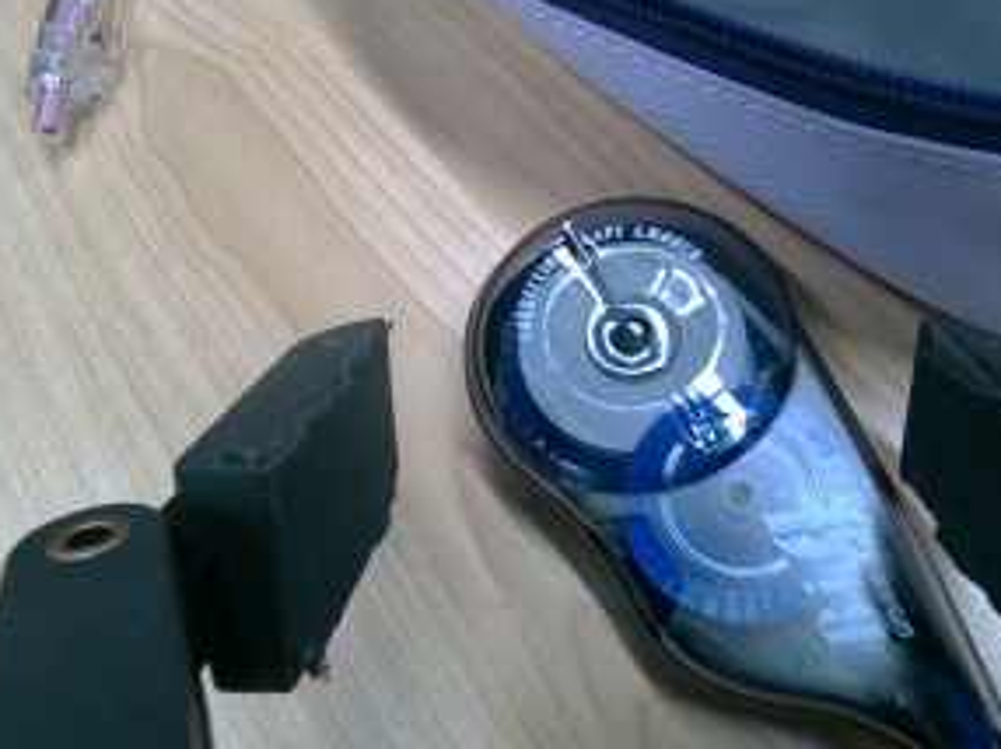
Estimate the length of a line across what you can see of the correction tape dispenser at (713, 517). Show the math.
Physical span ≈ 3.7 cm
Opposite edges: (612, 572), (862, 437)
Span in pixels = √((862 - 612)² + (572 - 437)²) = 284 px
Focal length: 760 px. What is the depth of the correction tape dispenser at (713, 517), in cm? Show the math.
Depth = focal length · physical span / span in pixels = 760 · 3.7 / 284 = 9.9 cm
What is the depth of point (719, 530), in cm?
9.8
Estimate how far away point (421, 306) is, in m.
0.13
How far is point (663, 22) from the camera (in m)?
0.10
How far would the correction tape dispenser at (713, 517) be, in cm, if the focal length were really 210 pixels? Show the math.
Depth = focal length · physical span / span in pixels = 210 · 3.7 / 284 = 2.7 cm
